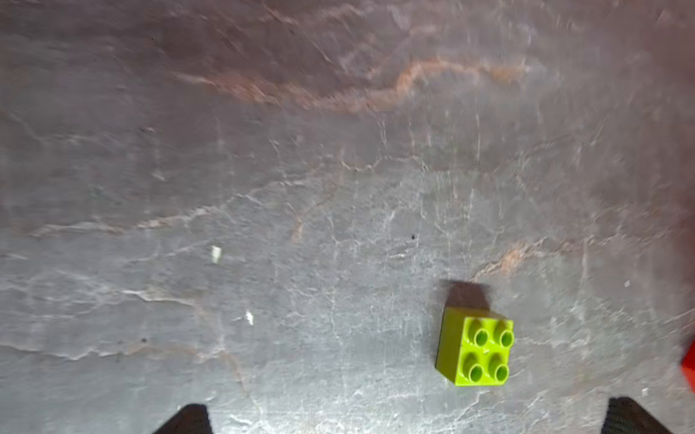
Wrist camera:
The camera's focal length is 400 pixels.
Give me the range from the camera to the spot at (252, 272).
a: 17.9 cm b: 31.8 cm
a
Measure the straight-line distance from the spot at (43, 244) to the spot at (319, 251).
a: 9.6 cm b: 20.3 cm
a
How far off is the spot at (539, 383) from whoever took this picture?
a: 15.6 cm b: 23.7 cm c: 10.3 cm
b
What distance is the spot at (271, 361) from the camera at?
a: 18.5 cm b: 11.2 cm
a
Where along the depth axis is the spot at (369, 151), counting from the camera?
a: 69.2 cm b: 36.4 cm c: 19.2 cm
c
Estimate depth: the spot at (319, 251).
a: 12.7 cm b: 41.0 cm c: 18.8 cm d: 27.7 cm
c
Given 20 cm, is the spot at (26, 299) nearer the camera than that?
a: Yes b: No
a
